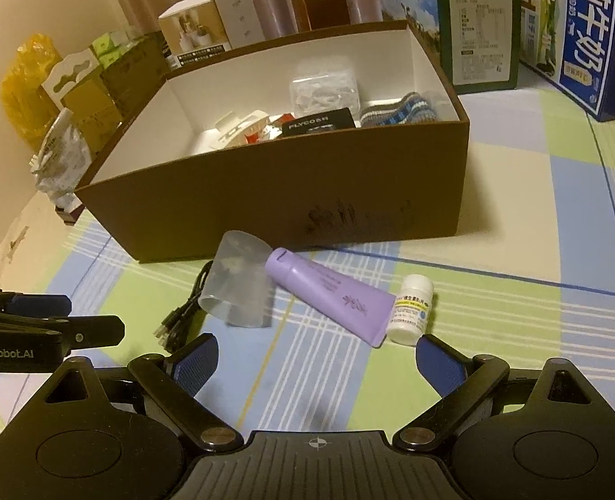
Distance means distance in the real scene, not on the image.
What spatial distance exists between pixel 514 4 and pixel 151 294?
1.825 feet

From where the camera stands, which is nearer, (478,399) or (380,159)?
(478,399)

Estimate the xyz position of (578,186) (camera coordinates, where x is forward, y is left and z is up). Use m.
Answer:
(0.269, -0.284, 0.069)

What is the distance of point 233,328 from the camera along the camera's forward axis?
0.279m

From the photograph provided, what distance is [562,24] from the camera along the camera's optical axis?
292 millimetres

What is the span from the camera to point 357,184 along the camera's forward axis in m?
0.240

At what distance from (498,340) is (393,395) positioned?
0.089 m

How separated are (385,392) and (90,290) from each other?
1.161ft

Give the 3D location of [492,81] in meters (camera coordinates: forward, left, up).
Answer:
(0.381, -0.257, 0.238)

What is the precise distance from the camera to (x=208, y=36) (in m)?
0.493

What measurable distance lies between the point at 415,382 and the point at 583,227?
220 mm

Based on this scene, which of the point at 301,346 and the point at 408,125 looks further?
the point at 301,346

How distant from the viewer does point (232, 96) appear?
17.19 inches

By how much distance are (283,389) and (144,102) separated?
376 millimetres

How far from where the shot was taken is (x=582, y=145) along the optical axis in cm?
29.7

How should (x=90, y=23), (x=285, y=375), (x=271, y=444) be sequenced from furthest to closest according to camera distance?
(x=90, y=23)
(x=285, y=375)
(x=271, y=444)

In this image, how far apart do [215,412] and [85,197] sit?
0.227 metres

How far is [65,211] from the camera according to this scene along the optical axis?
950mm

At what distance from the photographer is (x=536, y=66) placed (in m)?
0.397

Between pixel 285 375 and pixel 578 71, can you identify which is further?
pixel 578 71

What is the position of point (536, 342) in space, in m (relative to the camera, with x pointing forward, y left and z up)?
(0.204, -0.170, -0.068)

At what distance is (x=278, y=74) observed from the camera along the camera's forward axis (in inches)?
16.03

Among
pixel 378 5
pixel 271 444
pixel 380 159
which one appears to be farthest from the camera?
pixel 378 5
